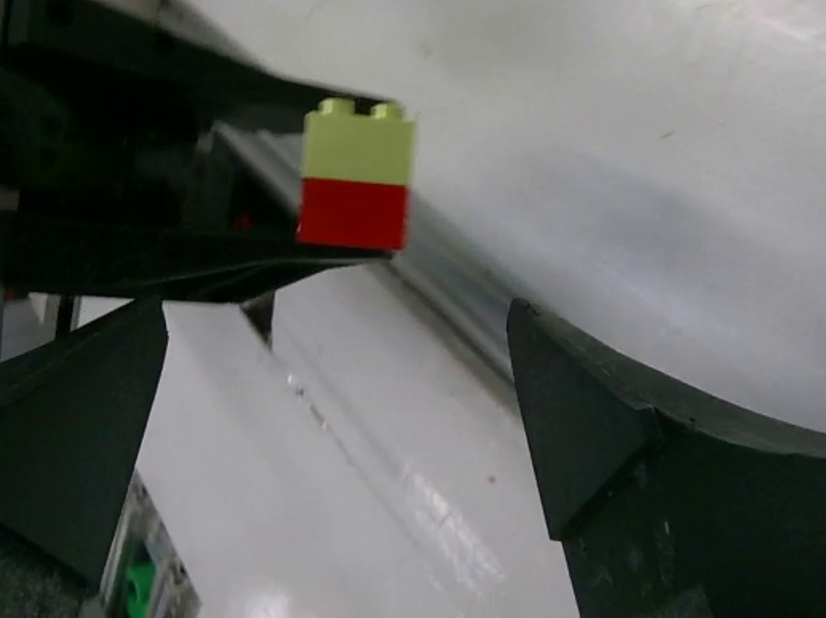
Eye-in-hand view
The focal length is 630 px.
real length of the yellow brick located at column 347, row 146 in cm?

Roughly 3.1 centimetres at its longest.

Not the length, the width: how wide is the yellow brick located at column 347, row 146 in cm?

Somewhere near 2.0 centimetres.

